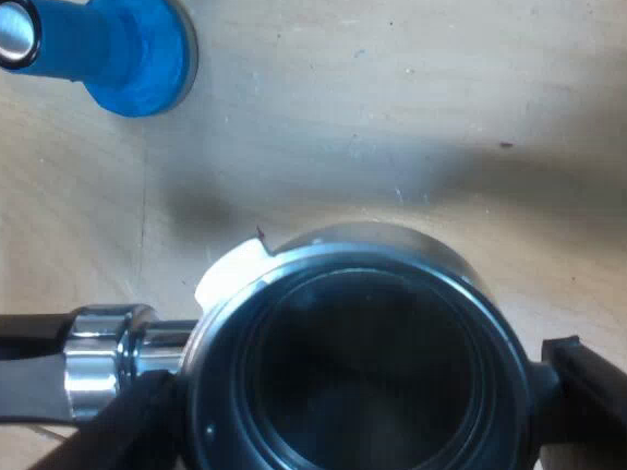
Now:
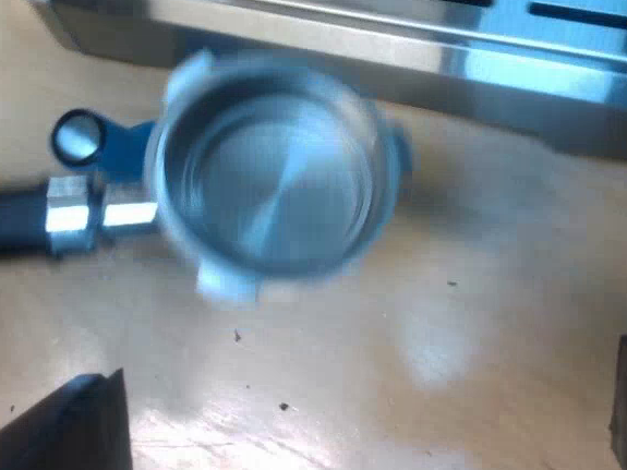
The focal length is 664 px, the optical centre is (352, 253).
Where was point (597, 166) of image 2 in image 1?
out of view
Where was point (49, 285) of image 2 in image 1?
[56, 196]
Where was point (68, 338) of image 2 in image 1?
[89, 252]
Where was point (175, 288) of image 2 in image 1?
[185, 186]
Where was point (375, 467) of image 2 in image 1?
hidden
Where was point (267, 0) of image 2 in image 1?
out of view
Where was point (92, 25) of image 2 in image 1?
out of view
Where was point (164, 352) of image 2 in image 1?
[189, 258]
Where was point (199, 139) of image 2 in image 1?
moved
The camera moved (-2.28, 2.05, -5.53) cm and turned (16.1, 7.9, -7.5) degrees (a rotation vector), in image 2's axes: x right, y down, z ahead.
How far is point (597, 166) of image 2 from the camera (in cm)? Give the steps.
Same point in image 1: out of view, so can't triangulate
Depth by eye ≈ 28.7 cm
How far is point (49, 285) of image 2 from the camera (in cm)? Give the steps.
Same point in image 1: (56, 196)
Lens distortion: small
With the camera's turn undone = (56, 196) rotated by (-16.1, -7.9, 7.5) degrees = (-66, 339)
Parallax in x = -66 - 49 = -115 px
Pixels from centre = -66 - 352 = -418 px
Depth = (focal length * move right - pixels from centre * move ahead) / parallax = (664 * (-2.28) - (-418) * (-5.53)) / (-115) = (-1513.92 - 2311.54) / (-115) = -3825.46 / (-115) = 33.3 cm
